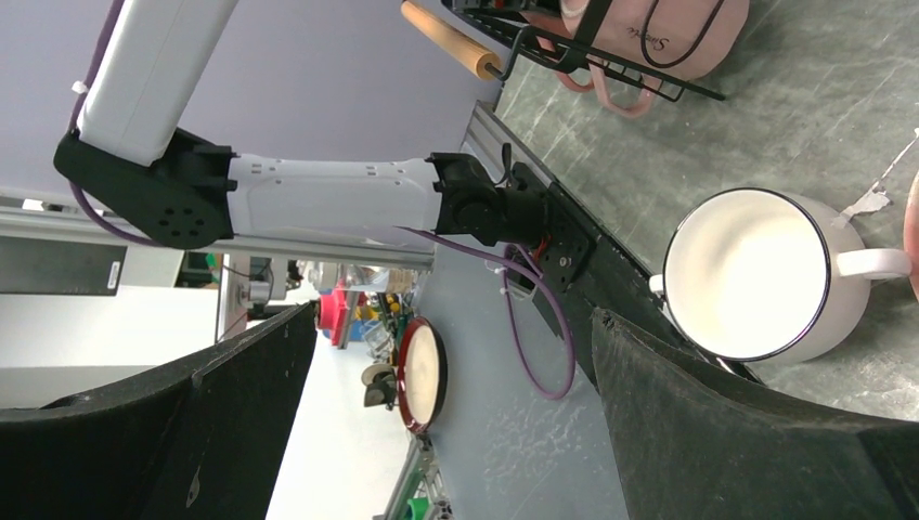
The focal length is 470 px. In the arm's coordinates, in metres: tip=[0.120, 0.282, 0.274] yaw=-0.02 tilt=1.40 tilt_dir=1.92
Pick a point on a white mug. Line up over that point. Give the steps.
White mug: at (771, 265)
Where the gripper would land: (892, 350)
Error right in the picture ≈ -0.053 m
Error up in the picture ≈ 0.061 m
Picture right, in the arm's axes = (cos(yaw), sin(yaw)) = (cos(-0.02), sin(-0.02)) = (1.000, -0.020)
Picture up, in the arm's axes = (-sin(yaw), cos(yaw)) = (0.020, 1.000)
Move = error right × picture right + error up × picture up = -0.053 × (1.000, -0.020) + 0.061 × (0.020, 1.000) = (-0.052, 0.062) m
New position = tip + move = (0.120, 0.282) + (-0.052, 0.062) = (0.068, 0.344) m
Distance to move = √((-0.052)² + 0.062²) = 0.081 m
Lined up to begin with (within 0.02 m)? 0.081 ≥ 0.02, so no
